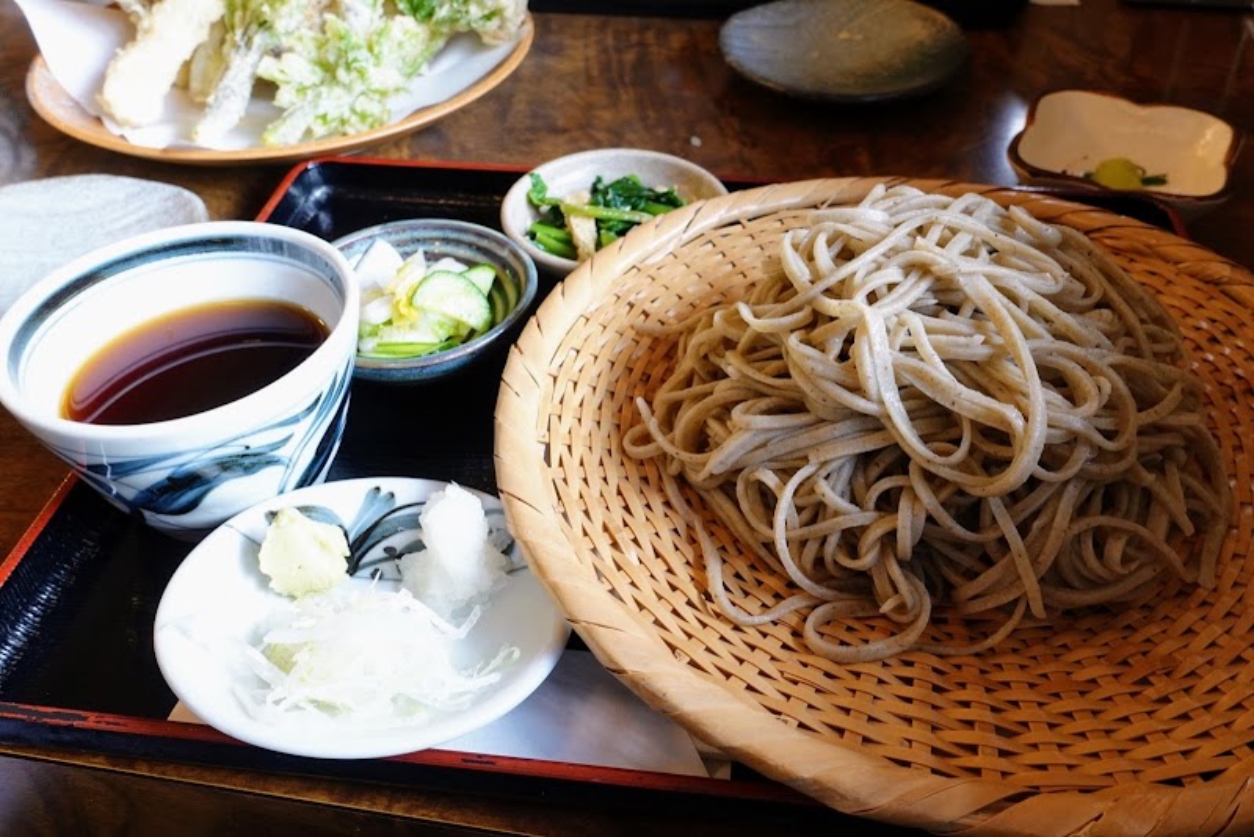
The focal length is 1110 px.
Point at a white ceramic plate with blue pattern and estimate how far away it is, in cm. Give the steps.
Pixel: (376, 544)
Edge pixels: (154, 623), (565, 619)
Size in the image = sqrt((565 - 154)**2 + (623 - 619)**2) = 411 px
Actual size ~ 10.7 cm
Depth = focal length * actual size / size in the image = 1110 * 10.7 / 411 = 28.9 cm
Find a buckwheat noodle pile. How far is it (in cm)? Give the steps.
Pixel: (939, 430)
Edge pixels: (638, 406), (1217, 449)
Size in the image = sqrt((1217 - 638)**2 + (449 - 406)**2) = 581 px
Actual size ~ 17.0 cm
Depth = focal length * actual size / size in the image = 1110 * 17.0 / 581 = 32.5 cm
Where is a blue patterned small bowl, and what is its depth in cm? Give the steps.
Pixel: (466, 253)
Edge pixels: (394, 383), (483, 228)
Size in the image = sqrt((483 - 394)**2 + (383 - 228)**2) = 179 px
Actual size ~ 6.5 cm
Depth = focal length * actual size / size in the image = 1110 * 6.5 / 179 = 40.3 cm
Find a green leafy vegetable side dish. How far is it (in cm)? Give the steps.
Pixel: (594, 213)
Edge pixels: (527, 231), (682, 198)
Size in the image = sqrt((682 - 527)**2 + (231 - 198)**2) = 158 px
Actual size ~ 6.2 cm
Depth = focal length * actual size / size in the image = 1110 * 6.2 / 158 = 43.6 cm
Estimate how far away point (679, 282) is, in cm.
38.6
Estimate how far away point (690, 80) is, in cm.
56.3
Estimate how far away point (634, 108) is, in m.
0.541
